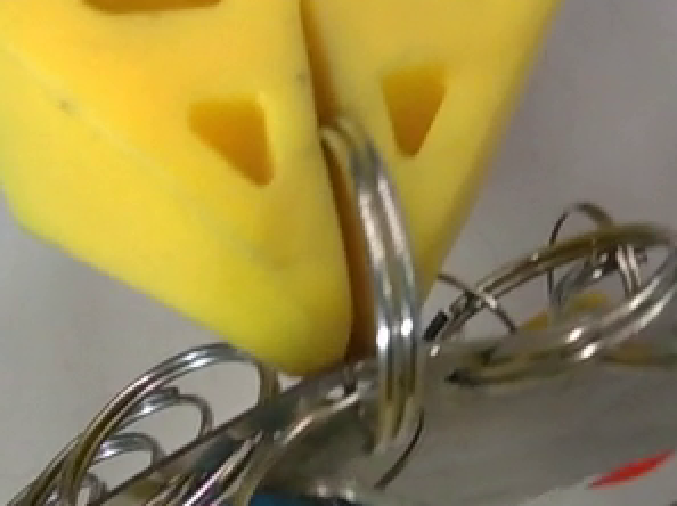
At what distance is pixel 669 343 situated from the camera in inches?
2.94

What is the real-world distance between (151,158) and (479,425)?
3.8cm

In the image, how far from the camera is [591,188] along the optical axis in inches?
13.21

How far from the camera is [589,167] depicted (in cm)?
34.0

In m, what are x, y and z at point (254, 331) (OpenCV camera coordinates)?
(-0.006, 0.006, 0.066)

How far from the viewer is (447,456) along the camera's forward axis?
81 mm

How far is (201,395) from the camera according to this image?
0.265m

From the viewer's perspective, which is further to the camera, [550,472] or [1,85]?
[550,472]

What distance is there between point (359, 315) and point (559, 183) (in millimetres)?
285

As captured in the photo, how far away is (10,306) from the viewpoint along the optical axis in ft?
0.889

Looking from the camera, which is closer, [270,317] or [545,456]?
[270,317]

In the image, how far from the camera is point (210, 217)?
5.8 centimetres

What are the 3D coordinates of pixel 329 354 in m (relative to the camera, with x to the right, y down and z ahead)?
(-0.001, 0.007, 0.064)

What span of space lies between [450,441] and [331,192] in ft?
0.095

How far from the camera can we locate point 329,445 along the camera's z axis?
7.5cm

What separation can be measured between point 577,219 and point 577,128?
0.045m

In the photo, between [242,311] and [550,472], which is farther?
[550,472]

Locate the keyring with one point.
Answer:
(370, 260)
